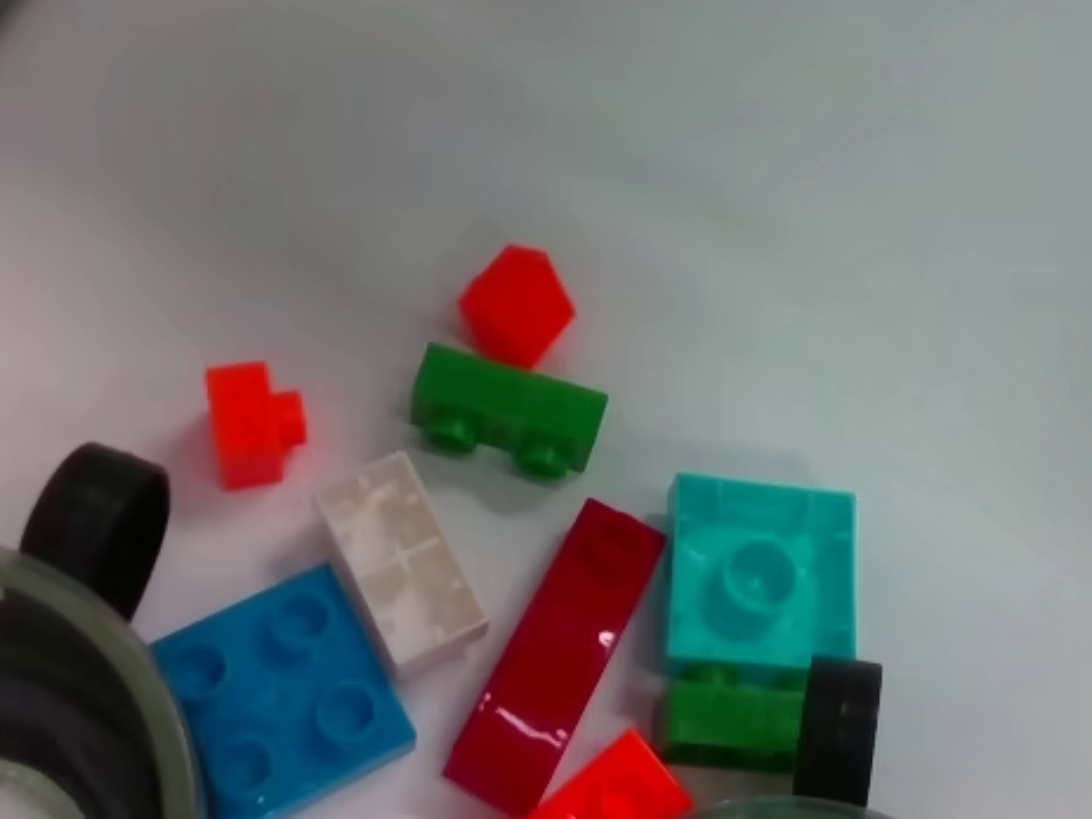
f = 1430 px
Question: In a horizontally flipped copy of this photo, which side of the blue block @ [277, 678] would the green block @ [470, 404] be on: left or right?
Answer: left

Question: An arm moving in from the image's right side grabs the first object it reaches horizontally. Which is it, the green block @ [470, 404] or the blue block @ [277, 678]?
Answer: the green block

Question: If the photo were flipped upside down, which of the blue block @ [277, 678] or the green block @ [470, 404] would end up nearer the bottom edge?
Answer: the green block

